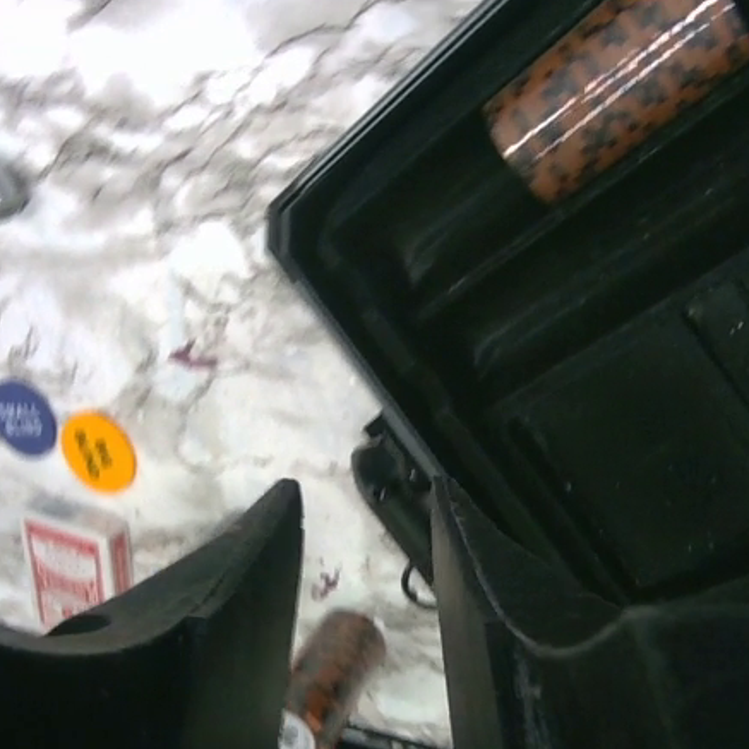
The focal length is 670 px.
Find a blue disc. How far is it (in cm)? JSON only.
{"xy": [23, 420], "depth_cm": 38.5}
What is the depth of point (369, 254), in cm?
24.2
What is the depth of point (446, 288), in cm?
24.6
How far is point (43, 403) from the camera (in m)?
0.374
